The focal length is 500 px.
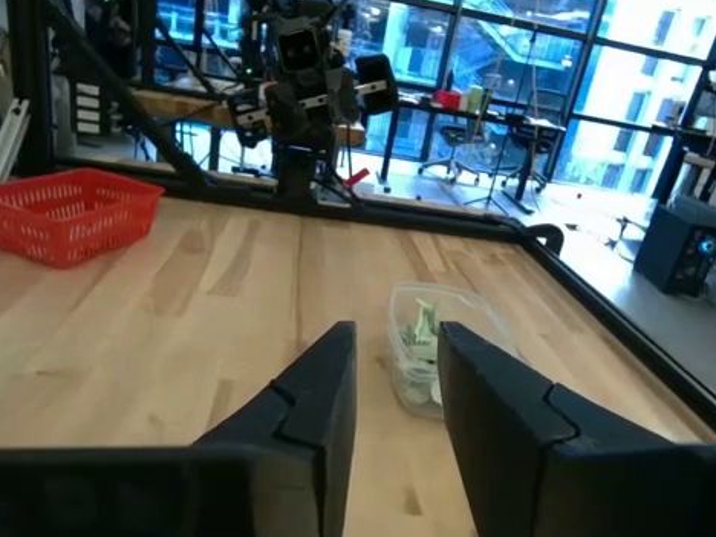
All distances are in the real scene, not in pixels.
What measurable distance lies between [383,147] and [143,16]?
8.769 ft

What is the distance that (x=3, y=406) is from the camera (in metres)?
0.305

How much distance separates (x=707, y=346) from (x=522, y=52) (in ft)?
9.010

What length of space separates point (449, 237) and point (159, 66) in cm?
184.1

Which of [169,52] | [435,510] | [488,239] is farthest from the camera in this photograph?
[169,52]

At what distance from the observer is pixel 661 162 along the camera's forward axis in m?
4.356

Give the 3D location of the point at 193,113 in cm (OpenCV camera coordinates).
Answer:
(-59.6, -56.0, 180.4)

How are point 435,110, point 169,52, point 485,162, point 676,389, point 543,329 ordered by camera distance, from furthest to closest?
1. point 485,162
2. point 435,110
3. point 169,52
4. point 543,329
5. point 676,389

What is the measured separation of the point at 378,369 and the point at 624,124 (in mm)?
4709

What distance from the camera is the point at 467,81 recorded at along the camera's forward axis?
13.882 feet

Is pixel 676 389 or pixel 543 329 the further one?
pixel 543 329

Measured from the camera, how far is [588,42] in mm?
4115

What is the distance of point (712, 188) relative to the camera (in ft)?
11.664

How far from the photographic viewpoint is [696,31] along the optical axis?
161.39 inches

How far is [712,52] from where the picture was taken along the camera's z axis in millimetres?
4130

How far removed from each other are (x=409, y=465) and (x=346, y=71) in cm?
40.3

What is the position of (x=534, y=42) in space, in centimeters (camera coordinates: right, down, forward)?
(147.7, -189.2, 412.8)

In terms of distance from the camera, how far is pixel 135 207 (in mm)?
535

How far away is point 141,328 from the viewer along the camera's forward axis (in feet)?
1.332

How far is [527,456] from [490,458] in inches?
0.54

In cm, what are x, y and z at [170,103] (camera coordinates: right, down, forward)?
(-66.7, -58.8, 177.0)

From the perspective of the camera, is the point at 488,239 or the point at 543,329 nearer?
the point at 543,329
